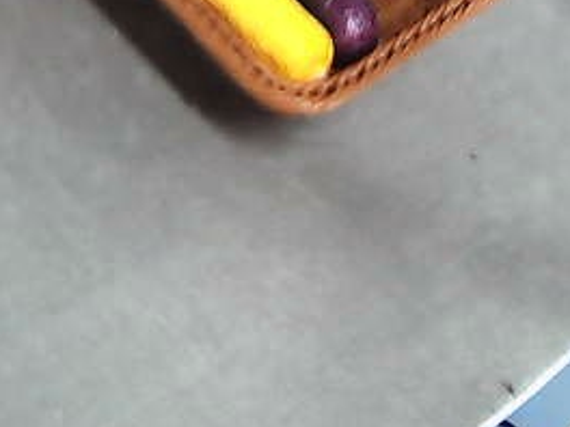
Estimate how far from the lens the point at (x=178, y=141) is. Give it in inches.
22.2 in.

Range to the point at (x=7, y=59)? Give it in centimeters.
56.7 cm.

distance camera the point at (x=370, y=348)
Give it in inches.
20.2 in.

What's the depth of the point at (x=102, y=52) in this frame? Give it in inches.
23.2 in.

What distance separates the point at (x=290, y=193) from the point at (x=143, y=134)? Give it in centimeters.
8.9 cm.

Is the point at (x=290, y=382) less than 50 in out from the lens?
Yes.

